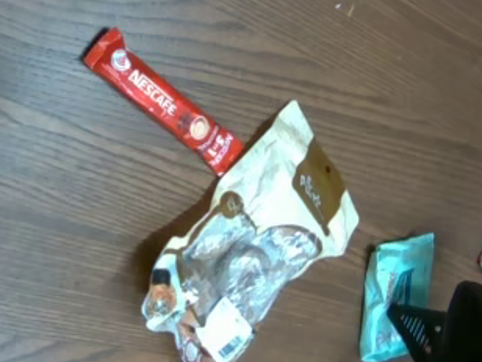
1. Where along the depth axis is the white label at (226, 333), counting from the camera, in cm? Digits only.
42
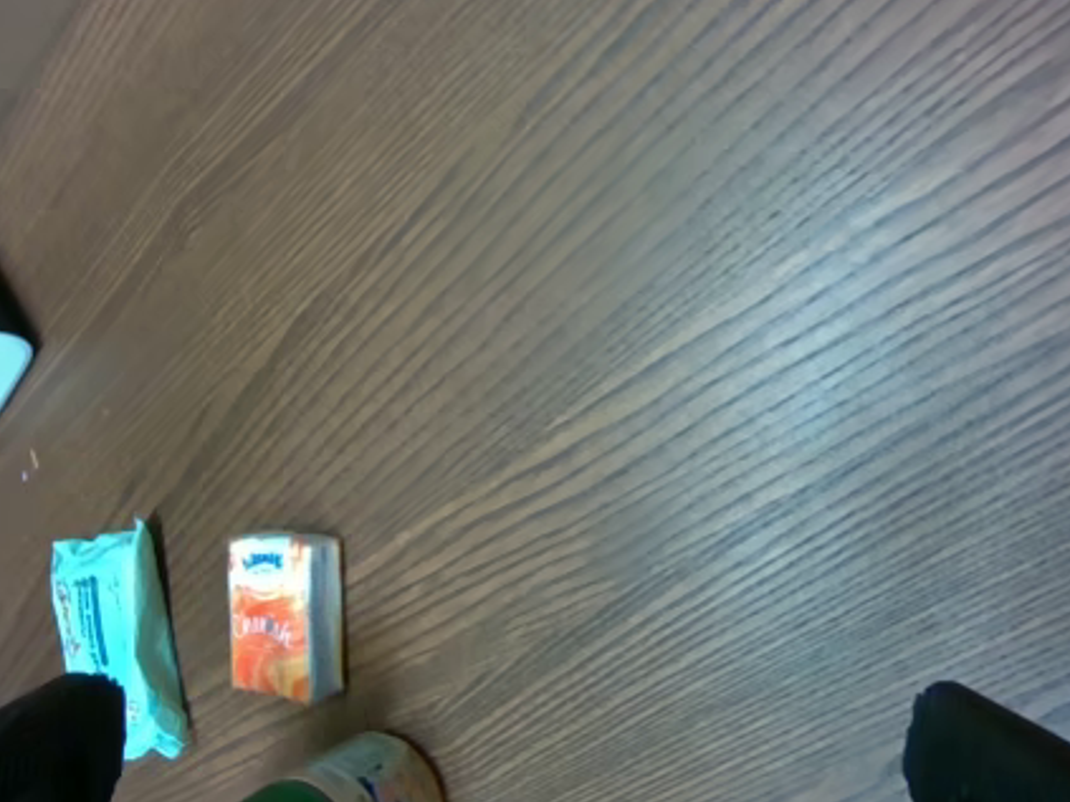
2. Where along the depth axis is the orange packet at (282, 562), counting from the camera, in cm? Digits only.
38
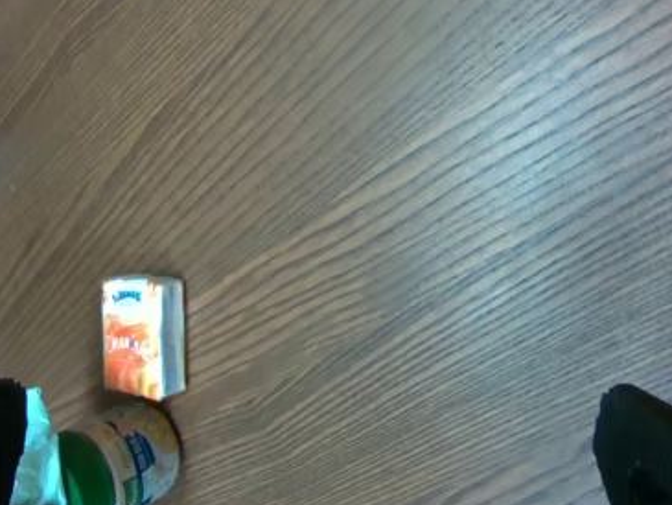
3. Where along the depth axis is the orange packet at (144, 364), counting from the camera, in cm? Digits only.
38
